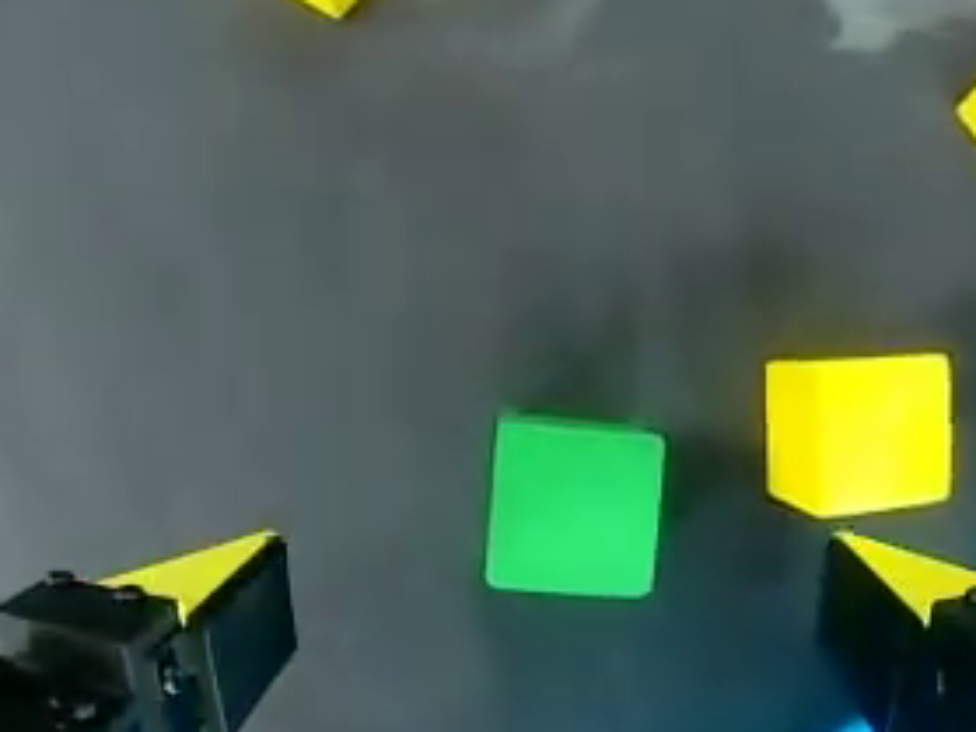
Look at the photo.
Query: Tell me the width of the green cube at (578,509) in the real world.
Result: 2.9 cm
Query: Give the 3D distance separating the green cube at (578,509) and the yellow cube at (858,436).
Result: 5.3 cm
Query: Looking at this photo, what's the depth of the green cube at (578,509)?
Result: 12.1 cm
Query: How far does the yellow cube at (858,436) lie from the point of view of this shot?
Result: 12.8 cm
